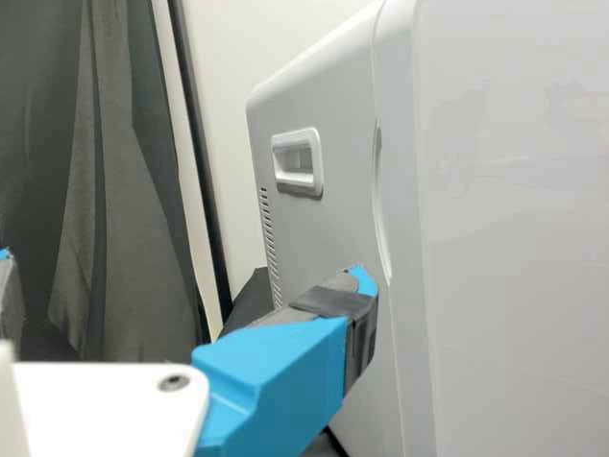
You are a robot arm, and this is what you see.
[request] What is the depth value of the surface at column 139, row 60?
[reply] ~32 inches
[request] How far is the surface at column 225, row 146 from where the picture was taken?
[reply] ~39 inches
[request] Give me the direct distance from the surface at column 73, row 282 to the surface at column 470, row 241.
[reply] ~35 inches
[request] Along the viewing direction, how far away is the surface at column 499, row 357?
[reply] ~9 inches
[request] depth check: the surface at column 73, row 282 vs the surface at column 470, row 241, which is farther
[reply] the surface at column 73, row 282
[request] What distance is the surface at column 16, row 25 from the camera at?
[reply] ~32 inches
[request] need distance the surface at column 16, row 25 to the surface at column 139, row 60
[reply] ~10 inches
